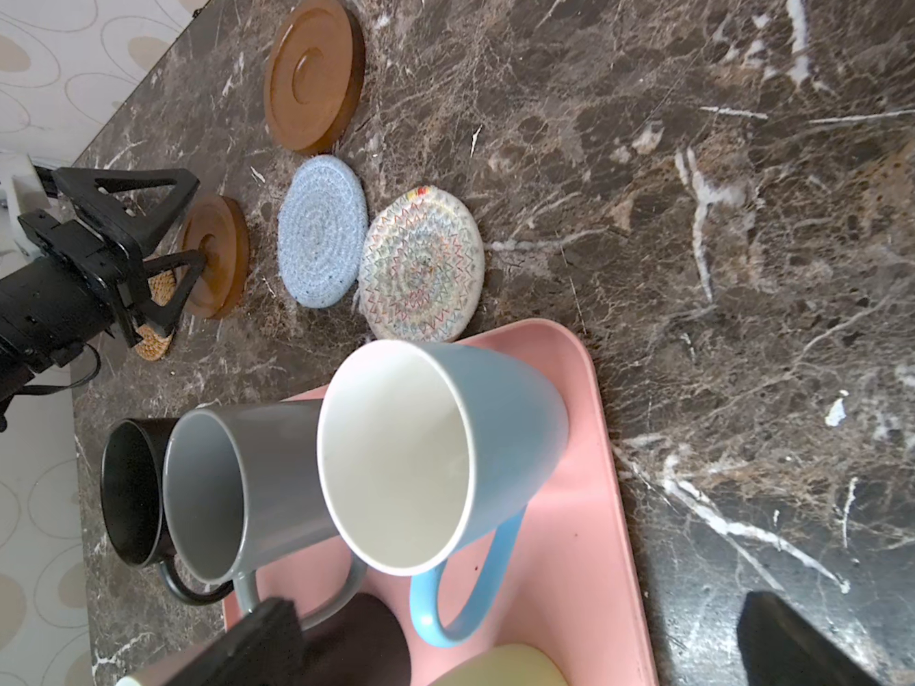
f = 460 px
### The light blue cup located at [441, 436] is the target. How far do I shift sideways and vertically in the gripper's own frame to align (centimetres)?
To center the light blue cup located at [441, 436] on the tool axis, the gripper moves 4 cm left and 5 cm down.

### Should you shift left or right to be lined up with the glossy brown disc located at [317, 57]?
Left, I think.

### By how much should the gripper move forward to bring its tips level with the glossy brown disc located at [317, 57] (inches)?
The glossy brown disc located at [317, 57] is 14 in ahead.

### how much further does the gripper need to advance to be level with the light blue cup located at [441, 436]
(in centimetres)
13 cm forward.

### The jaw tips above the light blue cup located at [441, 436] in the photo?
No.

